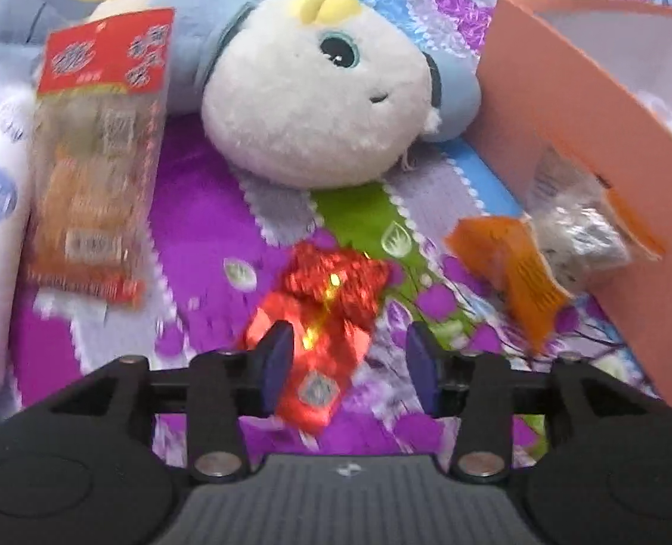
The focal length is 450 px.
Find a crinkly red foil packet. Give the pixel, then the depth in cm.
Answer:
(318, 325), 22.1 cm

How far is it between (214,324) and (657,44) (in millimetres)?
494

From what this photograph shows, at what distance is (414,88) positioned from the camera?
22.8 cm

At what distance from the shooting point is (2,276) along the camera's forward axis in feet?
0.636

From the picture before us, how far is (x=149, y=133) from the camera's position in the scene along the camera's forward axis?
208mm

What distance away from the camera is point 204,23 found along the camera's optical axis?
0.692 feet

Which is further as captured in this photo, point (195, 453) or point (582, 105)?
point (582, 105)

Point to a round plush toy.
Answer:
(315, 93)

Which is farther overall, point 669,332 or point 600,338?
point 600,338

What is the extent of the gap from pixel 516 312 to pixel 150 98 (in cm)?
22.8

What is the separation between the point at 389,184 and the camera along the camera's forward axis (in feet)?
0.921

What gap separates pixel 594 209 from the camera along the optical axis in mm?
199

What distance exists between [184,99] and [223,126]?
0.033m

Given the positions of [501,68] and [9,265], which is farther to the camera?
[501,68]

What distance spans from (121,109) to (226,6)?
0.274 ft

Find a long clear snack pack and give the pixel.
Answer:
(98, 152)

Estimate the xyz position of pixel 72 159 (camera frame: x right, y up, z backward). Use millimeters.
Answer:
(-148, 59, -212)

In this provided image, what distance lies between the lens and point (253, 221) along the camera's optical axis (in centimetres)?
25.7

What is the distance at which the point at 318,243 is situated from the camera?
25.5cm

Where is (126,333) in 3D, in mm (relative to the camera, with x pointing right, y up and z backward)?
(-109, -34, -215)
